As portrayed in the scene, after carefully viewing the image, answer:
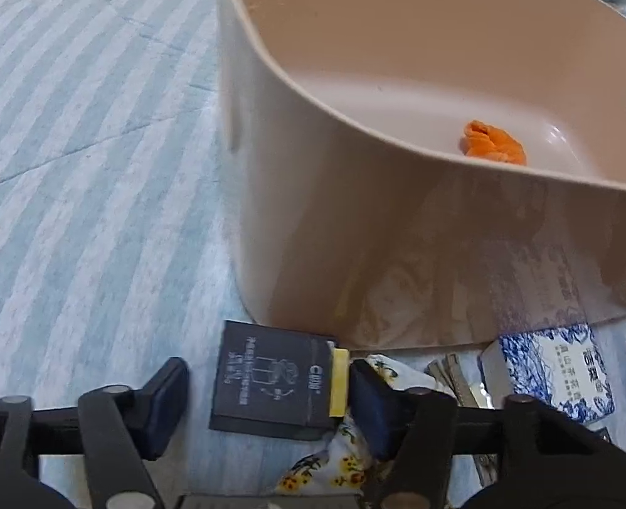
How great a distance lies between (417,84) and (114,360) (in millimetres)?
253

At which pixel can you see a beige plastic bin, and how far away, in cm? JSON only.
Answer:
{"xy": [300, 159], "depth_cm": 10.0}

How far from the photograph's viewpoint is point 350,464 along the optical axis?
13.4 centimetres

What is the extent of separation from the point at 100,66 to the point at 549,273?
0.259m

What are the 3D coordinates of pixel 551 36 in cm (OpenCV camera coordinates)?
(17.4, -15.5, 27.9)

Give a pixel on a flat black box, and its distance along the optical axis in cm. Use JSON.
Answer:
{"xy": [268, 385], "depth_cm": 13.4}

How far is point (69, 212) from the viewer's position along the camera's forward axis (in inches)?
7.31

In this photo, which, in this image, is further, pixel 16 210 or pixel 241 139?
pixel 16 210

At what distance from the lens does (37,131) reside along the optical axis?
207mm

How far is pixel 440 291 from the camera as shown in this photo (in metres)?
0.139

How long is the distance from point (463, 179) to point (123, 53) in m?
0.249

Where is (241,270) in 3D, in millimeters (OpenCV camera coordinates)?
(-26, 6, 167)

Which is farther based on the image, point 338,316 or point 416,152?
point 338,316

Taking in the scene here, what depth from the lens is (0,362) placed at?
14.2 cm

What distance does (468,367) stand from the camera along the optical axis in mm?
195

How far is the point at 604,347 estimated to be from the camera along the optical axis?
22.4cm

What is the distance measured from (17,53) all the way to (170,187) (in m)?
0.158

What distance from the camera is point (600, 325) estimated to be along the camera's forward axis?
0.761ft

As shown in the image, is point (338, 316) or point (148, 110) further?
point (148, 110)
